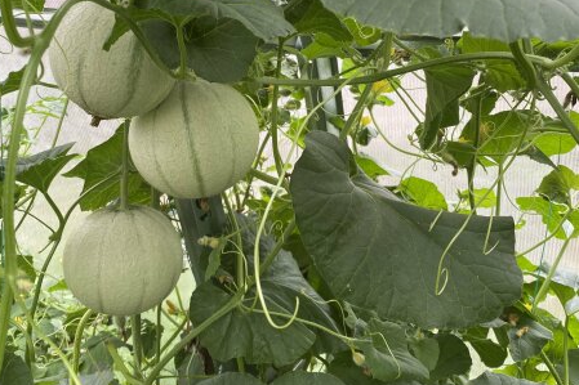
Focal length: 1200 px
range to the spot at (152, 115): 111.1 centimeters.
the plant stem @ (387, 74) depth (from camera): 116.9 centimeters.
range the spot at (387, 224) to the plant stem @ (387, 74): 15.1 centimeters.
camera depth of the spot at (161, 53): 108.9 centimeters.
estimated depth of the spot at (387, 224): 119.4 centimeters.
